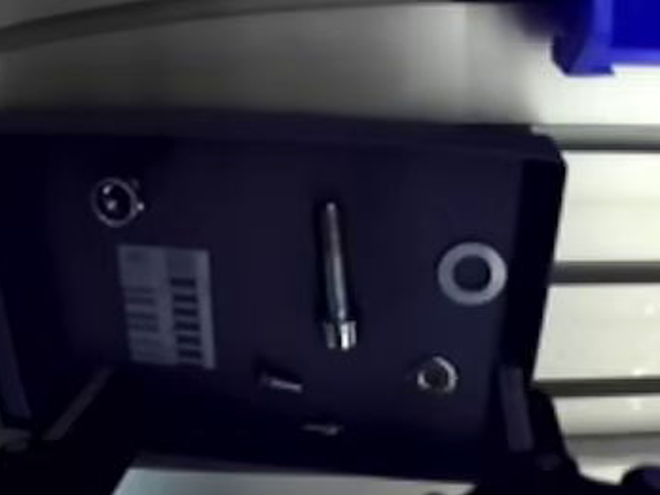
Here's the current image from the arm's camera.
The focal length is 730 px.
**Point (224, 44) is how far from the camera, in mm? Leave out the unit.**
235

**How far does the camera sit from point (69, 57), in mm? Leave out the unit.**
244

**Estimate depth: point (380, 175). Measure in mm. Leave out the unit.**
239

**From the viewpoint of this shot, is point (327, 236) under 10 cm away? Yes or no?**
No.

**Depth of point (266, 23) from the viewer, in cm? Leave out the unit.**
23.1

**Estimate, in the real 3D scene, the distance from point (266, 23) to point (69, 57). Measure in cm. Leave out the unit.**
7.4

